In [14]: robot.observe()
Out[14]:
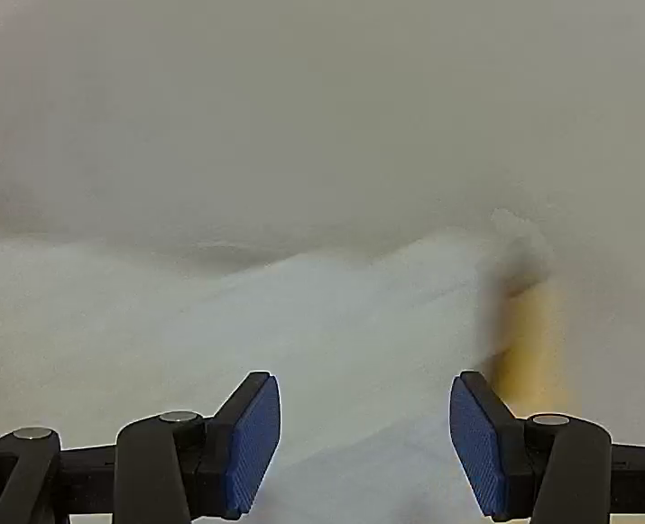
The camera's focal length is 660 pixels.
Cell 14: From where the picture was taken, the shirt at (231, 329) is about 235 millimetres away.
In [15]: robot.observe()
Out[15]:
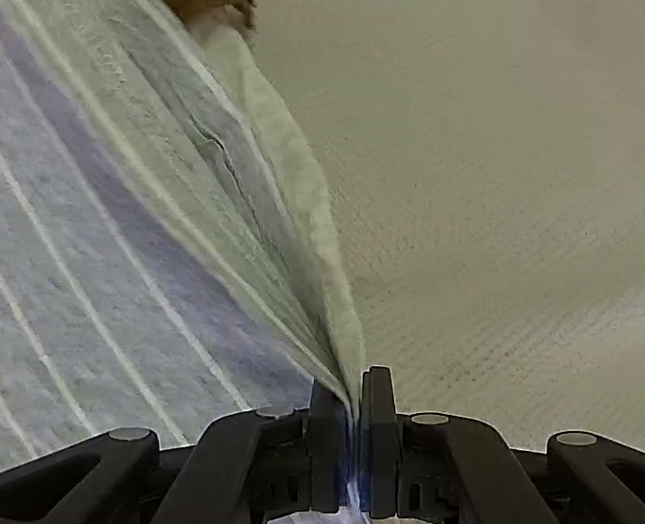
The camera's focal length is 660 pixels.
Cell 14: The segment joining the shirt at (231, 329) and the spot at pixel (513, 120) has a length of 161 millimetres.
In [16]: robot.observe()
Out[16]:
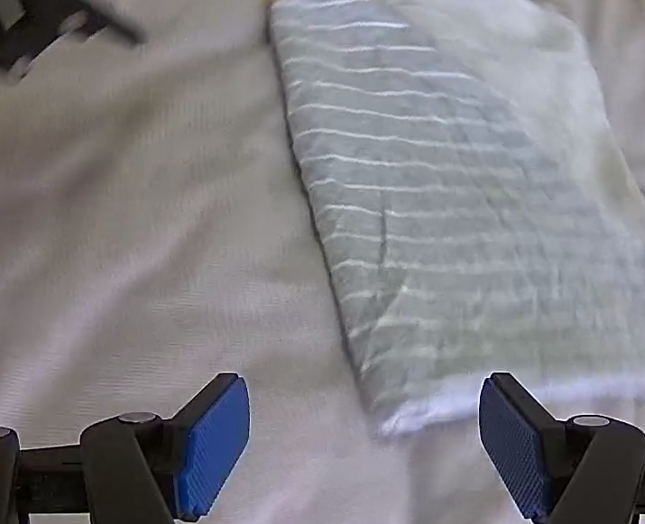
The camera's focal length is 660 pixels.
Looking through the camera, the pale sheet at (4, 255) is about 282 millimetres away.
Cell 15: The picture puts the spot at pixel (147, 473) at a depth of 84 millimetres.
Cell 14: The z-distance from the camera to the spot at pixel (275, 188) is 283 millimetres.
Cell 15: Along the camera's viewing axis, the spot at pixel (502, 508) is 70 millimetres out.
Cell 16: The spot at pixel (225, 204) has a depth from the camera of 332 millimetres.
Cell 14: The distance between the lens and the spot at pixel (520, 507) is 95 millimetres.
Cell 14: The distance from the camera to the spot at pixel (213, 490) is 96 millimetres.
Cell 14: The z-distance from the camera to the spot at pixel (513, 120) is 298 millimetres.
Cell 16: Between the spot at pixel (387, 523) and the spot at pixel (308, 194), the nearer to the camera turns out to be the spot at pixel (387, 523).
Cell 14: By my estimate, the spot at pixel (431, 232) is 262 millimetres from the camera.
